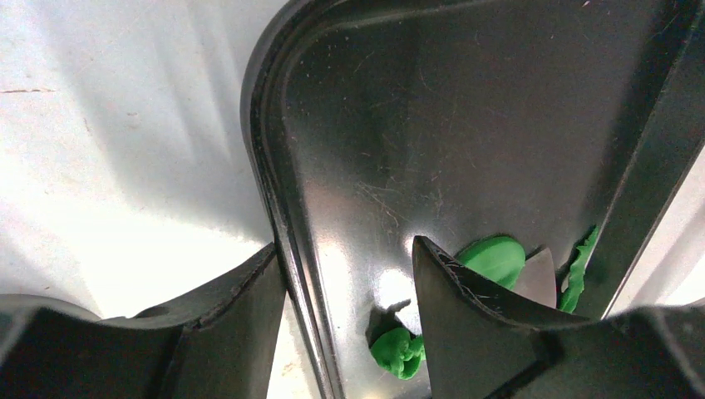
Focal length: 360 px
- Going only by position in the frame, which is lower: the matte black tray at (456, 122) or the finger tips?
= the finger tips
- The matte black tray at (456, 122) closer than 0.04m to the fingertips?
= no
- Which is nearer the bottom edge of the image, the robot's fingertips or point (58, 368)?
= point (58, 368)
